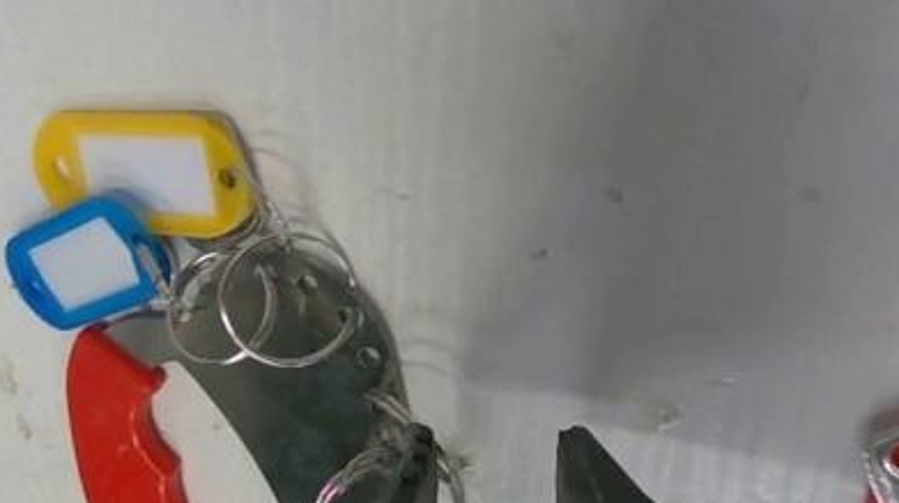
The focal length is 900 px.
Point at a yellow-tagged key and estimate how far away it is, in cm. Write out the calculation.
Pixel: (175, 164)
Edges: (144, 218), (147, 114)
Apparent size = sqrt((147 - 144)^2 + (218 - 114)^2) = 104 px
Actual size: about 2.0 cm
Depth = focal length * actual size / apparent size = 900 * 2.0 / 104 = 17.3 cm
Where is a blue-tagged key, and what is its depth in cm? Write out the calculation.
Pixel: (90, 262)
Edges: (62, 212), (114, 315)
Apparent size = sqrt((114 - 62)^2 + (315 - 212)^2) = 115 px
Actual size: about 2.2 cm
Depth = focal length * actual size / apparent size = 900 * 2.2 / 115 = 17.2 cm
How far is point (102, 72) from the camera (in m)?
0.160
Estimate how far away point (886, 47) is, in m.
0.117
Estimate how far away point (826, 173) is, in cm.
12.7
